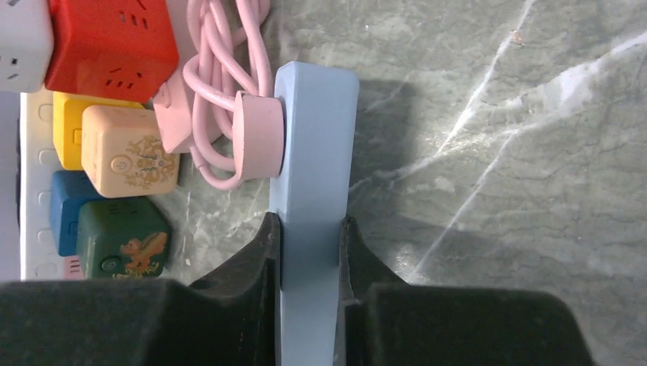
[request] I'd like to know the distance between pixel (465,107) and pixel (596,29). (in mm)
[reply] roughly 46 mm
[request] Camera distance of pixel (24,107), in mm?
[reply] roughly 281 mm
[request] From pixel (464,209), how far is pixel (159,156), in mm?
[reply] roughly 212 mm
[request] What's the depth to pixel (437,45), in mm?
[reply] roughly 138 mm
[request] How far is pixel (464,209) from where the picture was taken, in mm?
[reply] roughly 136 mm
